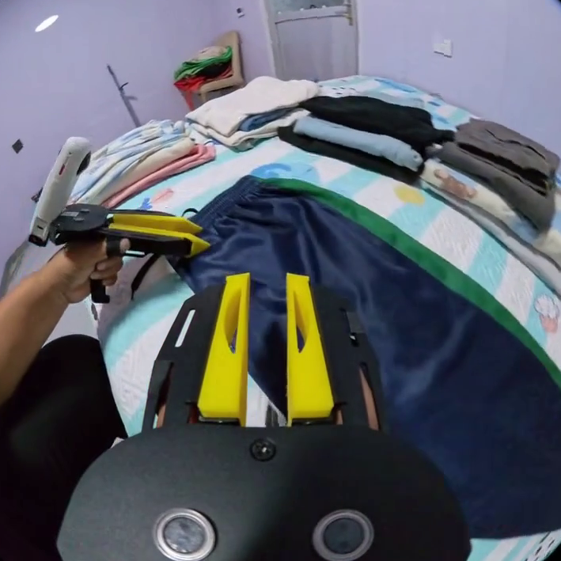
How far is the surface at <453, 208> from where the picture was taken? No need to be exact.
33 centimeters
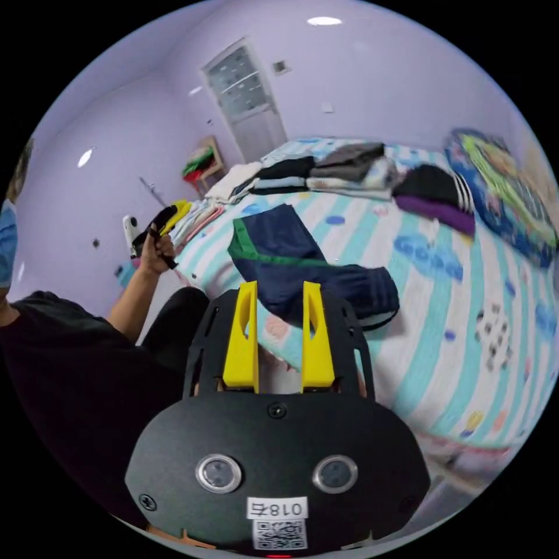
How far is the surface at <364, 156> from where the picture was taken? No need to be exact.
48 centimeters
